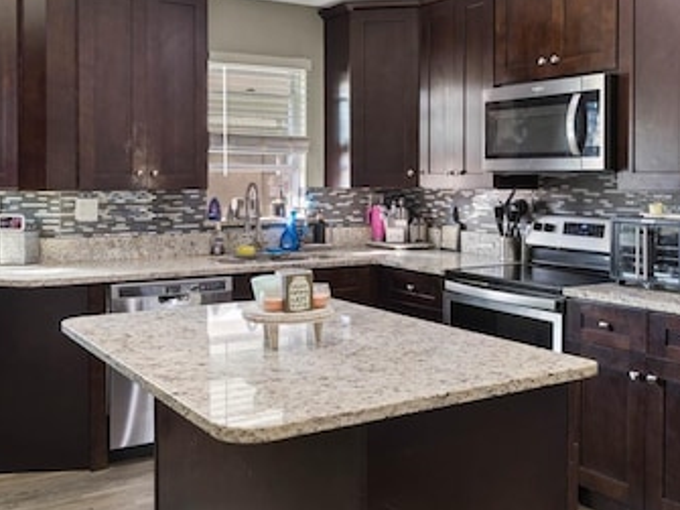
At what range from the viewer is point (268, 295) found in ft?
7.07

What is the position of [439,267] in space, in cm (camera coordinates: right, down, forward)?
(51, 6, 411)

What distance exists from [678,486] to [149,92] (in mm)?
3081

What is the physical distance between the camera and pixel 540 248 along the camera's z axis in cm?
428

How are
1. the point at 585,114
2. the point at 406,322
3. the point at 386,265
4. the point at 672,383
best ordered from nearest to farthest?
the point at 406,322 < the point at 672,383 < the point at 585,114 < the point at 386,265

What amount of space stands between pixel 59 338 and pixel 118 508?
838 mm

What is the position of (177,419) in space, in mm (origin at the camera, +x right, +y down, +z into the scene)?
(-488, 490, 2435)

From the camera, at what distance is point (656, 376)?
3.04 metres

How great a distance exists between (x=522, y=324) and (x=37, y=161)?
248cm

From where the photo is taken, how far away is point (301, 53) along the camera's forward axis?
502 cm

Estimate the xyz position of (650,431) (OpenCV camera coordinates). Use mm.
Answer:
(1183, 668, 3098)

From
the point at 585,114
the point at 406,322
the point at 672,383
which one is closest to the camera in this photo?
the point at 406,322

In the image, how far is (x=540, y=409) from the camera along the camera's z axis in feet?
6.52

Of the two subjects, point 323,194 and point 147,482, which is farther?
point 323,194

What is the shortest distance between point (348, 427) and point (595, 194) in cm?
277

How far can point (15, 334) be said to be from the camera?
370cm

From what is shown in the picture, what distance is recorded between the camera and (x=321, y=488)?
1.79 metres

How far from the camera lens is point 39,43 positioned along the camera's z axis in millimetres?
3894

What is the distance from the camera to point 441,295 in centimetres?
408

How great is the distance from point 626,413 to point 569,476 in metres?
1.28

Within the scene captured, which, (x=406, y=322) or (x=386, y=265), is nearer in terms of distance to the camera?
(x=406, y=322)

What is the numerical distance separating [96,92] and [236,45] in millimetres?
1070
